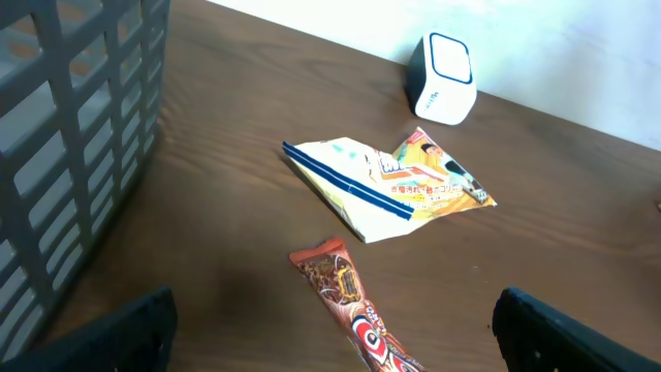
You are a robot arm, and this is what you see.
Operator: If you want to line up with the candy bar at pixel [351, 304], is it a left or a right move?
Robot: right
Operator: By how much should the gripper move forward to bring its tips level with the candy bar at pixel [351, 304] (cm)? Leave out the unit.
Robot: 12.3
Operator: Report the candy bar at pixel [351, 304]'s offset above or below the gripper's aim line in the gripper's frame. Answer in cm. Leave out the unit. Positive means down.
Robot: 12.4
